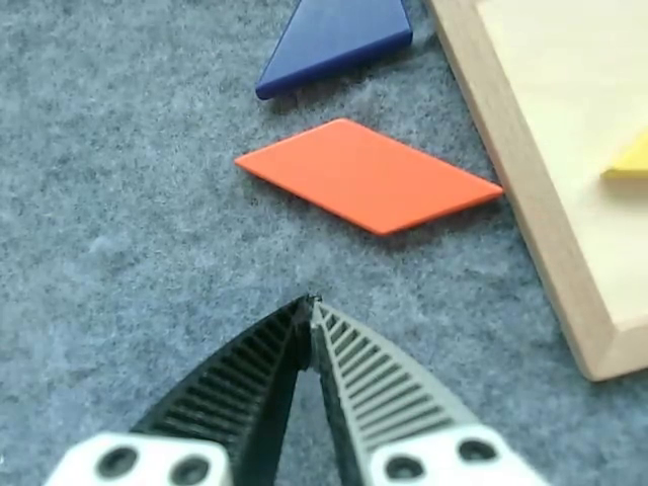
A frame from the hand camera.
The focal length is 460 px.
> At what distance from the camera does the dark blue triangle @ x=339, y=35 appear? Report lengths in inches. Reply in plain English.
Around 5.0 in.
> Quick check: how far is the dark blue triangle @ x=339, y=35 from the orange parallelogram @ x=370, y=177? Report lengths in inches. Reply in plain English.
About 1.6 in, straight-line.
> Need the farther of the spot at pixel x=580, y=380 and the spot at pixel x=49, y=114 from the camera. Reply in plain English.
The farther one is the spot at pixel x=49, y=114.
